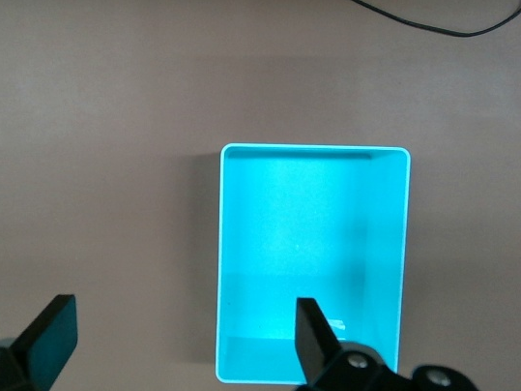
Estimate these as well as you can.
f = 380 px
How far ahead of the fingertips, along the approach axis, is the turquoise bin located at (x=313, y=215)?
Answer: Approx. 411 mm.
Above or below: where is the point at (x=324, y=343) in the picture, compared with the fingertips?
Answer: The point at (x=324, y=343) appears below the fingertips in the picture.
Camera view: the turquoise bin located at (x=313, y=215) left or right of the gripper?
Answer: Pretty sure it's right.
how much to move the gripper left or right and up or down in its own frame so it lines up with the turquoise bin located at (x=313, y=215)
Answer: The gripper should go 169 mm right and 62 mm down.
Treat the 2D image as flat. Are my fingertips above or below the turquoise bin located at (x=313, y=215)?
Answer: The fingertips appear below the turquoise bin located at (x=313, y=215) in the 2D image.
